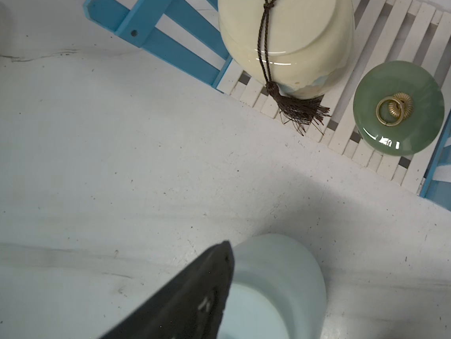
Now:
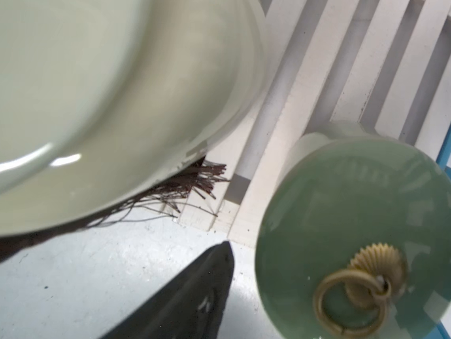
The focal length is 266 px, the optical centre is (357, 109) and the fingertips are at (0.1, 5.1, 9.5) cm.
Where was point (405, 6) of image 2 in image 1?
[426, 29]
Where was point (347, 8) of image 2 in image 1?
[393, 31]
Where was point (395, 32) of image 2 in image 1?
[420, 43]
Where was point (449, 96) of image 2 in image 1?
out of view
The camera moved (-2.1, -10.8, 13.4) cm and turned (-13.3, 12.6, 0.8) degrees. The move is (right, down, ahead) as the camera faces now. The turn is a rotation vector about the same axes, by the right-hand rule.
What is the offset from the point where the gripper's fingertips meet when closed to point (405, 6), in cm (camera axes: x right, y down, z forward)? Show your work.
In image 1: (426, 29)
Lens distortion: small, but non-square pixels can throw off triangulation
Depth ~ 18.7 cm
Right of the camera ~ 3.4 cm
Down from the camera ~ -6.8 cm
From the fingertips = (right, down, depth) - fingertips = (3.4, -6.8, 18.7) - (0.1, 5.1, 9.5) = (3.3, -11.9, 9.2) cm
If I closed now, would that point be between the fingertips? no
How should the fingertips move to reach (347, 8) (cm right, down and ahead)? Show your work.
In image 1: (393, 31)
Lens distortion: small, but non-square pixels can throw off triangulation
Depth ~ 18.0 cm
Right of the camera ~ -0.7 cm
Down from the camera ~ -6.4 cm
From the fingertips = (right, down, depth) - fingertips = (-0.7, -6.4, 18.0) - (0.1, 5.1, 9.5) = (-0.8, -11.5, 8.5) cm
If I closed now, would that point be between the fingertips? no
